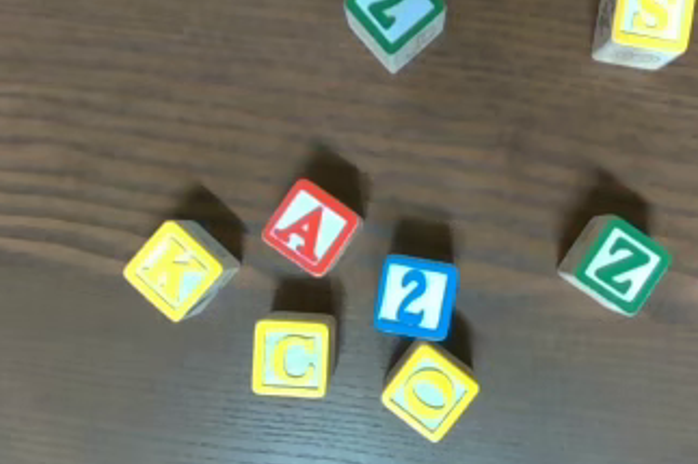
To grasp the cube, the gripper must open about 0.03 m.
